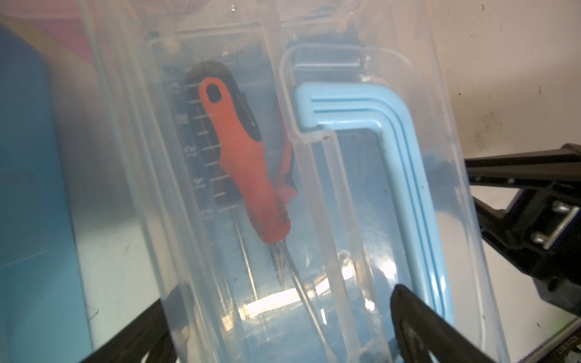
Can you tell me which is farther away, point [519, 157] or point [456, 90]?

point [456, 90]

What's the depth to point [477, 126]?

26.4 centimetres

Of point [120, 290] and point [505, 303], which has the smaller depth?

point [120, 290]

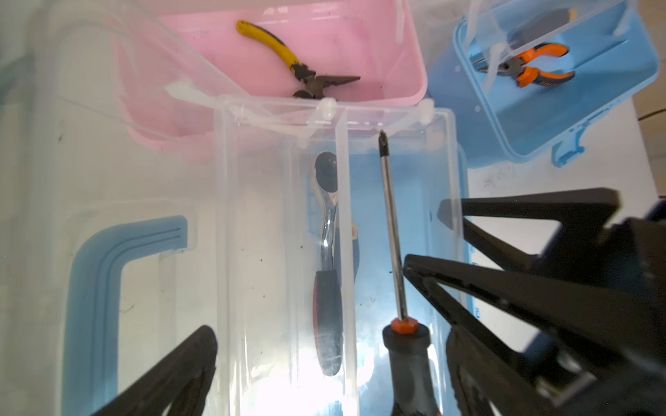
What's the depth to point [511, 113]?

32.6 centimetres

